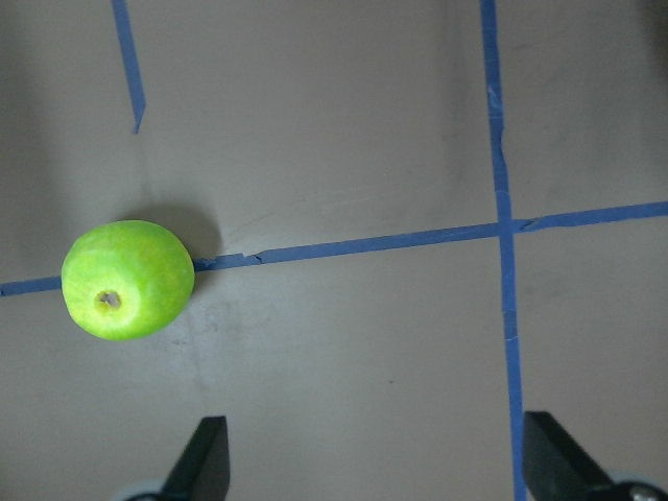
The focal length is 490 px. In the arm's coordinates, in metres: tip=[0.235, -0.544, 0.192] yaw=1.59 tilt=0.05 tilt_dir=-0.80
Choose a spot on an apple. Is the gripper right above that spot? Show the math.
Apple: pixel (128, 271)
Going straight down, the gripper lands at: (365, 292)
Gap right in the image ≈ -0.143 m
Gap up in the image ≈ 0.030 m
Image right, in the arm's axes = (cos(yaw), sin(yaw)) = (cos(1.59), sin(1.59)) = (-0.019, 1.000)
Image up, in the arm's axes = (-sin(yaw), cos(yaw)) = (-1.000, -0.019)
Move = gap right * image right + gap up * image up = -0.143 * (-0.019, 1.000) + 0.030 * (-1.000, -0.019) = (-0.027, -0.144) m
Target = tip + move = (0.235, -0.544) + (-0.027, -0.144) = (0.208, -0.688) m
Distance to move = sqrt((-0.027)^2 + (-0.144)^2) = 0.147 m
Lined up (within 0.02 m)? 0.147 >= 0.02, so no
